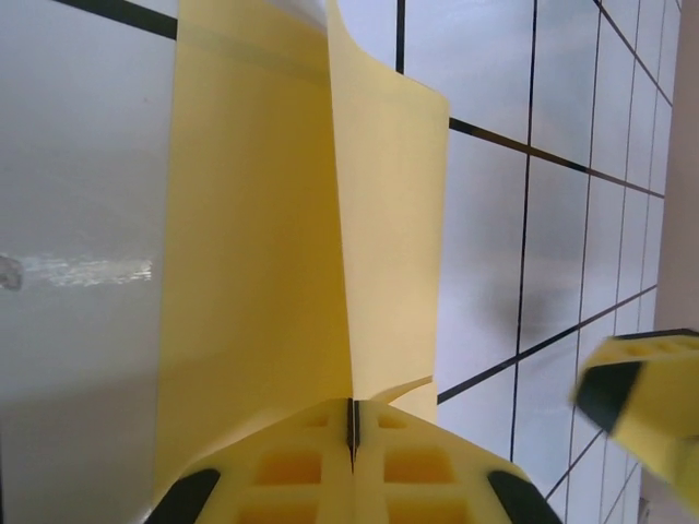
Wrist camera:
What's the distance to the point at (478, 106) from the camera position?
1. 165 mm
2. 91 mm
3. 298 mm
1
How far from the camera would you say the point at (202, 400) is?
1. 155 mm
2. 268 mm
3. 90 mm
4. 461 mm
3
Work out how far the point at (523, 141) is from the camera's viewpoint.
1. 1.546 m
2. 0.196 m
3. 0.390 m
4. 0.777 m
2
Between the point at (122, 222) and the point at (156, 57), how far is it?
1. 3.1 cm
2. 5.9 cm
1
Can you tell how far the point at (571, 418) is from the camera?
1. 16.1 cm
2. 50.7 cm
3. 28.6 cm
3
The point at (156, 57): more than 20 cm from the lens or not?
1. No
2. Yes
1
